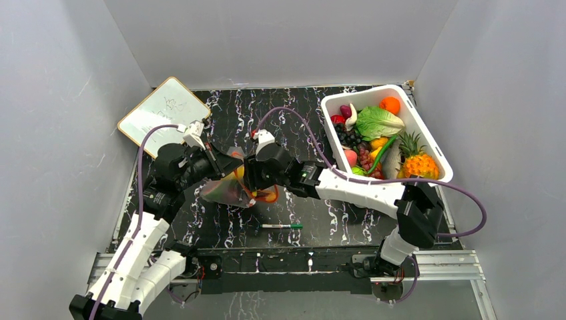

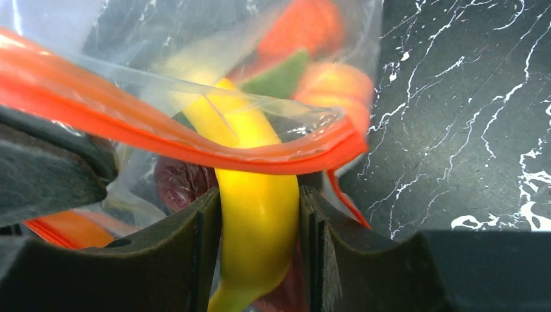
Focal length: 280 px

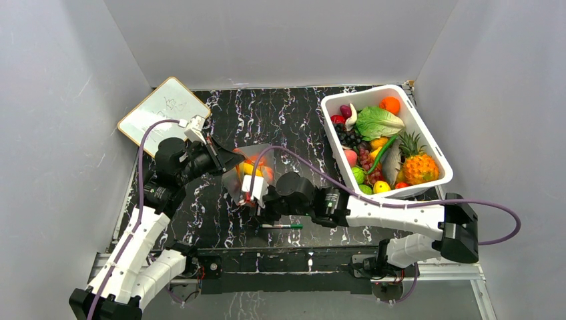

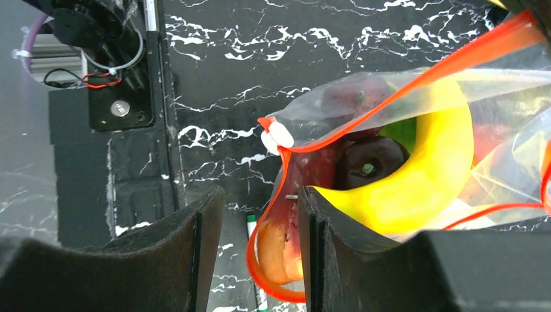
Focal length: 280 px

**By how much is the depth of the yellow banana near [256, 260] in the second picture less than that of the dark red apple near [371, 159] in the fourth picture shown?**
67 mm

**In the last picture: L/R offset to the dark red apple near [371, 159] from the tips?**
73 mm right

